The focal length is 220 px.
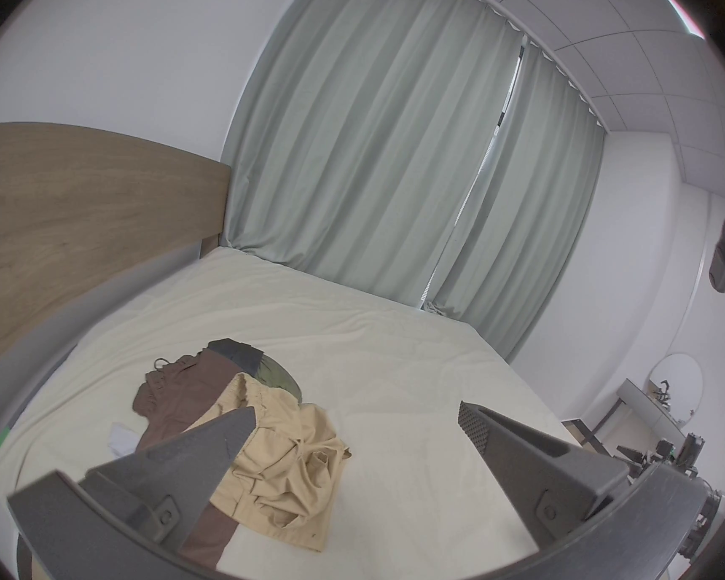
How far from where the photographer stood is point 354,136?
1090mm

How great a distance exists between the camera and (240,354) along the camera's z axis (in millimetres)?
470

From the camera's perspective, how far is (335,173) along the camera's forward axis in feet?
3.810

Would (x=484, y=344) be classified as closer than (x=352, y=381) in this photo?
No

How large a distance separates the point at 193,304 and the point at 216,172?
0.713 meters

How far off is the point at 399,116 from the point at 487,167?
697mm

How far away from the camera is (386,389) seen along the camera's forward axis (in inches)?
25.52

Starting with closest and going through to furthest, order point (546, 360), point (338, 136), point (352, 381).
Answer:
point (352, 381) < point (338, 136) < point (546, 360)

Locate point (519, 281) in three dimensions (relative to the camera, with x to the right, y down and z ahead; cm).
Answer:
(134.1, -8.1, 163.9)

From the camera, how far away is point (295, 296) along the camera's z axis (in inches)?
38.87

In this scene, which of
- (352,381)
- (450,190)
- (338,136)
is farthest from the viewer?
(450,190)

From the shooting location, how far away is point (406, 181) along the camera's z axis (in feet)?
4.037

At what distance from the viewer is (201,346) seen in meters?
0.471

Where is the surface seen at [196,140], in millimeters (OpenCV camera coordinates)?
(-722, -674, 697)

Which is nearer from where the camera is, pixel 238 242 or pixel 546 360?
pixel 238 242

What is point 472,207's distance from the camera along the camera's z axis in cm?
136.5

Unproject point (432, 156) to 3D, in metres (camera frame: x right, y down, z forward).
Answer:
(0.442, -0.836, 1.217)

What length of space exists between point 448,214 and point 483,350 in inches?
36.82

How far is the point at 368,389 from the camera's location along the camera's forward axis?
0.618 m

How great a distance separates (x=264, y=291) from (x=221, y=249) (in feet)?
1.647

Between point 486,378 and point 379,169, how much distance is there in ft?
4.175

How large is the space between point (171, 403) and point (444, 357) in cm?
105.1

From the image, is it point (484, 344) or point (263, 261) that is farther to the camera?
point (484, 344)
